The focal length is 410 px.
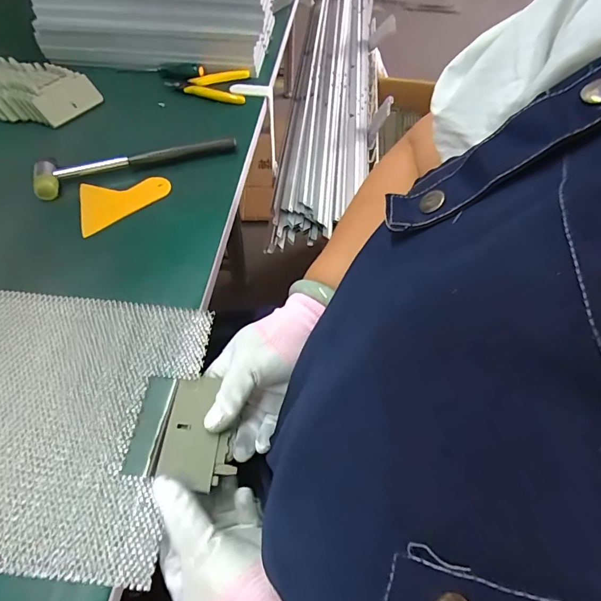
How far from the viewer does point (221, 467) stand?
313mm

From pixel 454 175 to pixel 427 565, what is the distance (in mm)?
173

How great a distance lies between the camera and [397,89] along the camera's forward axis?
3.384 ft

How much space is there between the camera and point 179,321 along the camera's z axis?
36.4 centimetres

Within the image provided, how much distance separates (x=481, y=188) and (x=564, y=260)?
0.062m

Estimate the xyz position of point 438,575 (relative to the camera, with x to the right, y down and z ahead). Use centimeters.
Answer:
(4.4, 8.9, 14.1)

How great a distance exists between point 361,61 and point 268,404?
2.957 ft

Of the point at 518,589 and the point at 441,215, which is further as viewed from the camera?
the point at 441,215

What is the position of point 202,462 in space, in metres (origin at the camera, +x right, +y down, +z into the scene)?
(-0.074, 0.120, 0.310)

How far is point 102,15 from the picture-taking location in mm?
547

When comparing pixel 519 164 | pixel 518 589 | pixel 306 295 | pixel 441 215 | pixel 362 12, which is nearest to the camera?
pixel 518 589

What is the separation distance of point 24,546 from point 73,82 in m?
0.544

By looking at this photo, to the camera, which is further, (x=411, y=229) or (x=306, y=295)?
(x=306, y=295)

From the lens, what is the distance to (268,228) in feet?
2.142

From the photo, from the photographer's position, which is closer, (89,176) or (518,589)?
(518,589)

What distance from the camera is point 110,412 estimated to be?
323 millimetres

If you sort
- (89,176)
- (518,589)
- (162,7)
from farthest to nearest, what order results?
(162,7), (89,176), (518,589)

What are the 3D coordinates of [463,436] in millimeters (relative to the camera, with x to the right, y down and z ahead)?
(59, 49, 155)

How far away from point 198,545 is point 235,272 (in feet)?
1.400

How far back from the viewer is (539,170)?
17.7 cm

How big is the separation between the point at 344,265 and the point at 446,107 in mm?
143

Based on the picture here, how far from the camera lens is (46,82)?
51.7cm

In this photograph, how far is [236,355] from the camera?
33.2cm
